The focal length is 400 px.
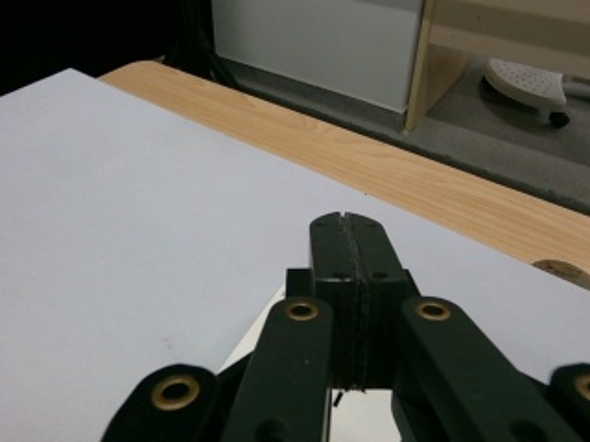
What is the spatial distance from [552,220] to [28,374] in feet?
1.196

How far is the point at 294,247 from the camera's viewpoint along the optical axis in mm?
271

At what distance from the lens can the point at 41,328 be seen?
0.773 feet

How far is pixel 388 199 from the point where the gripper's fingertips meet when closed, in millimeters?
229

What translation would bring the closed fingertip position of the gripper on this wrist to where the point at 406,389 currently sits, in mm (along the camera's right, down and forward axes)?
(8, 24, -41)

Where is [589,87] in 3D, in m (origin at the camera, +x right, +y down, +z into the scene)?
(1.250, -0.568, 1.649)

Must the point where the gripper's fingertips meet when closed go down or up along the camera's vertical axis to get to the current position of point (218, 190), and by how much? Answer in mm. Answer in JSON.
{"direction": "up", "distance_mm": 30}

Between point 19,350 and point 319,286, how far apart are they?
0.223 meters

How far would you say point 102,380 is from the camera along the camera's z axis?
0.694 feet

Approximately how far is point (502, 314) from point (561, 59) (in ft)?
3.844

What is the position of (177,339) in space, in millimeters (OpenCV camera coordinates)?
(-65, 67, 226)

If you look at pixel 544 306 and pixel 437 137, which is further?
pixel 437 137

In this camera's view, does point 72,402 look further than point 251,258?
No

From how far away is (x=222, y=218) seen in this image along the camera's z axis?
294mm

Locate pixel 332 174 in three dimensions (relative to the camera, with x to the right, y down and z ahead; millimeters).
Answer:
(34, -42, 358)

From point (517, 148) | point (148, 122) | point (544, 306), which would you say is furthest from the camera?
point (517, 148)

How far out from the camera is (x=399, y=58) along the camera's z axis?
1330 millimetres

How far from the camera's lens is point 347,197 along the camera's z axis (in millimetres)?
304

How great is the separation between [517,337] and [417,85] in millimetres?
1295

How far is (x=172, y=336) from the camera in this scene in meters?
0.228

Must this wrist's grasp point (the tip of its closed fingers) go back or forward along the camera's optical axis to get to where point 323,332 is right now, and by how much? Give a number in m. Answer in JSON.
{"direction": "back", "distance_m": 0.045}

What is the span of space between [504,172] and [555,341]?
1239mm

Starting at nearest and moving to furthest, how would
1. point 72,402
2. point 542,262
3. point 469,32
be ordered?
point 72,402 < point 542,262 < point 469,32

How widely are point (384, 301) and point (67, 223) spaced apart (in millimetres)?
287

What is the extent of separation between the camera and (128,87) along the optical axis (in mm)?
493

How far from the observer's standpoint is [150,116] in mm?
402

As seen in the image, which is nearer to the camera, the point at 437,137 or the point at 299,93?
the point at 437,137
